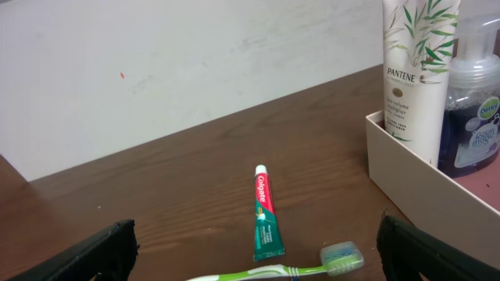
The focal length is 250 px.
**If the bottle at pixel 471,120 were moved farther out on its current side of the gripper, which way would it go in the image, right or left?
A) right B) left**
A) right

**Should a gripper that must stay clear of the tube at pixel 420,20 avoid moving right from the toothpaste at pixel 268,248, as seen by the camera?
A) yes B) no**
A) yes

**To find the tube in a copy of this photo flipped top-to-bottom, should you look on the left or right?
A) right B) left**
A) right

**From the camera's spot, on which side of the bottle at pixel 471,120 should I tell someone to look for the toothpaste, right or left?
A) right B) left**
B) left

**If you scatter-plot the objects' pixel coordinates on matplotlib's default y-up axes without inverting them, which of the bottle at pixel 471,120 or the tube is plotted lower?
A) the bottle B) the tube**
B) the tube

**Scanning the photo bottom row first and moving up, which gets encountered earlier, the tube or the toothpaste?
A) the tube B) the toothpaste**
B) the toothpaste

